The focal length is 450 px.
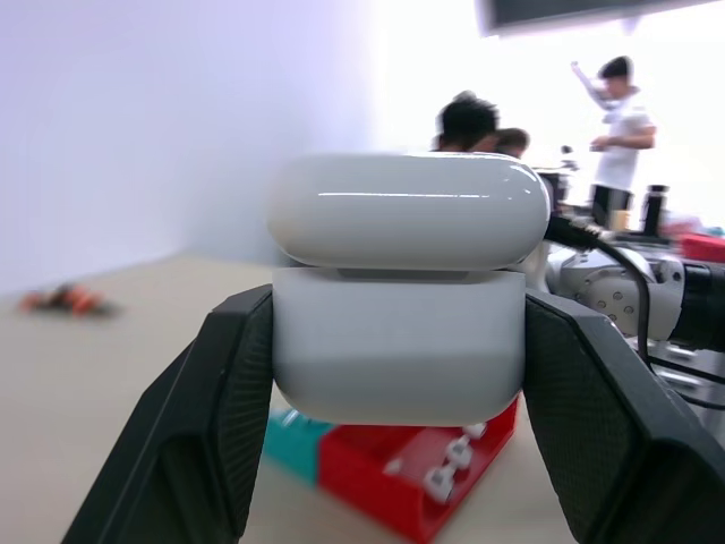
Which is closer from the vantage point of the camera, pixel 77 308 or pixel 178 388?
pixel 178 388

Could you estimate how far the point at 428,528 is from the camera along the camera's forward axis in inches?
9.72

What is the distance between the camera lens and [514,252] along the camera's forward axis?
8.2cm

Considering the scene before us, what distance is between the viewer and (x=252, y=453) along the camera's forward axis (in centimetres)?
7.5

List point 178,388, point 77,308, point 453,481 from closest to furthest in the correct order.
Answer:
point 178,388 < point 453,481 < point 77,308

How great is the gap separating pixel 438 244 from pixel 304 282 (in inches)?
1.08

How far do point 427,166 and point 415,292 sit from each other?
0.079ft

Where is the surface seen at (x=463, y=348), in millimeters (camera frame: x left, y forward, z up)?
(-19, 85, -14)

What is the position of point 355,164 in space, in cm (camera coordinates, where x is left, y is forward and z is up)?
(0.1, 8.3, 2.0)

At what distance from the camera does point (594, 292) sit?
0.31 meters

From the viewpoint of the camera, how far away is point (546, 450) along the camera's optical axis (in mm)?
81

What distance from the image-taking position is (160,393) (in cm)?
6.5

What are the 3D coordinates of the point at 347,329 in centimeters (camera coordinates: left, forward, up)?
(0.3, 8.6, -1.1)

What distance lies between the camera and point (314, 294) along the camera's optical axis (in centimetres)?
8.8

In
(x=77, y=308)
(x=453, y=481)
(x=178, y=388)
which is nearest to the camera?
(x=178, y=388)

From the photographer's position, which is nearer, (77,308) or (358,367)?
(358,367)

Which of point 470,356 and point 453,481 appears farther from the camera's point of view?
point 453,481

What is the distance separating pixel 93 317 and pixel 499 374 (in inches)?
22.70

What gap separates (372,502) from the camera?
10.25 inches

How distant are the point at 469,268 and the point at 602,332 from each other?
0.03 metres

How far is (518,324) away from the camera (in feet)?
0.29

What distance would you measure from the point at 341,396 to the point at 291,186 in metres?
0.04
